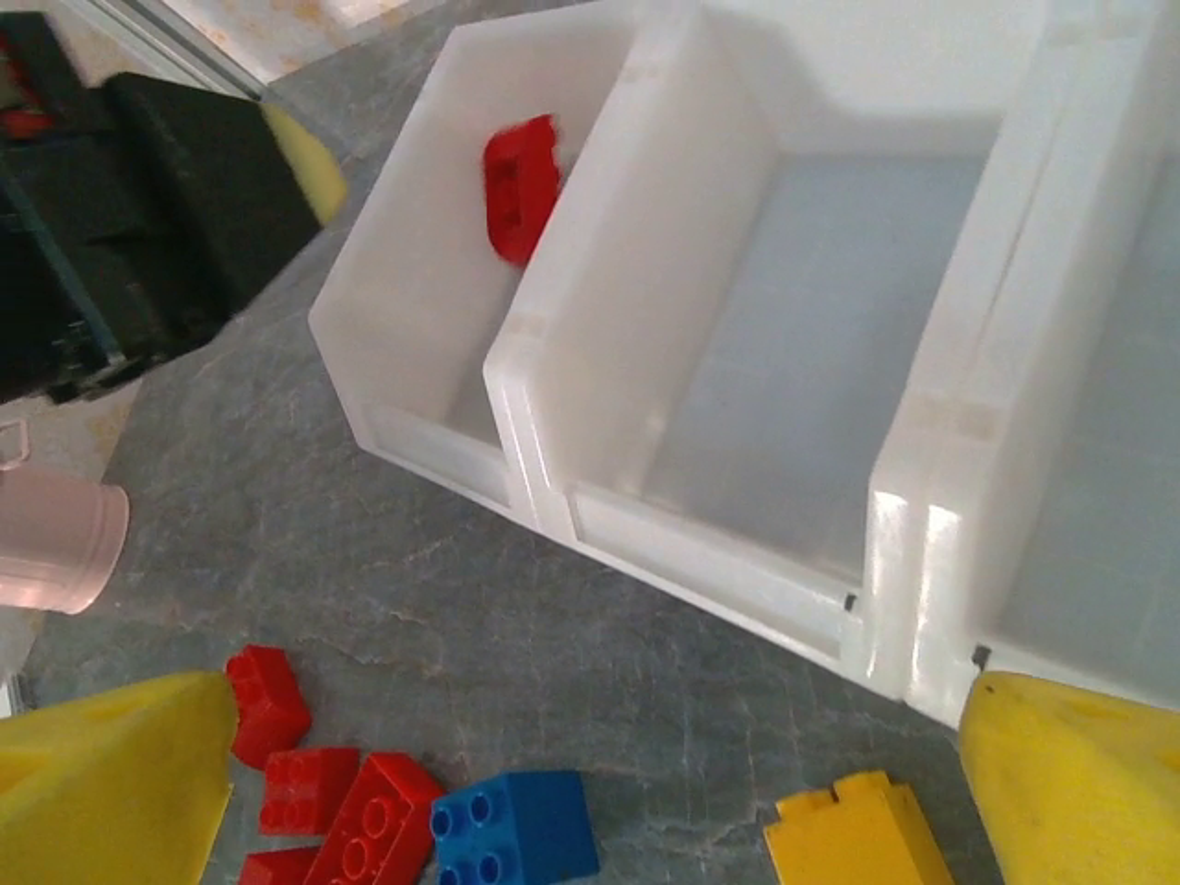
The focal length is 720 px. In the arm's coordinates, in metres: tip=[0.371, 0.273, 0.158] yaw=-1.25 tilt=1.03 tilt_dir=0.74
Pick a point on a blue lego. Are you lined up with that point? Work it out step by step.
Blue lego: at (519, 836)
Going straight down, the gripper lands at: (883, 744)
Error right in the picture ≈ -0.096 m
Error up in the picture ≈ -0.023 m
Picture right, in the arm's axes = (cos(yaw), sin(yaw)) = (cos(-1.25), sin(-1.25)) = (0.315, -0.949)
Picture up, in the arm's axes = (-sin(yaw), cos(yaw)) = (0.949, 0.315)
Move = error right × picture right + error up × picture up = -0.096 × (0.315, -0.949) + (-0.023) × (0.949, 0.315) = (-0.052, 0.084) m
Target = tip + move = (0.371, 0.273) + (-0.052, 0.084) = (0.319, 0.357) m
Length of the move = √((-0.052)² + 0.084²) = 0.099 m
Lined up (within 0.02 m)? 0.099 ≥ 0.02, so no
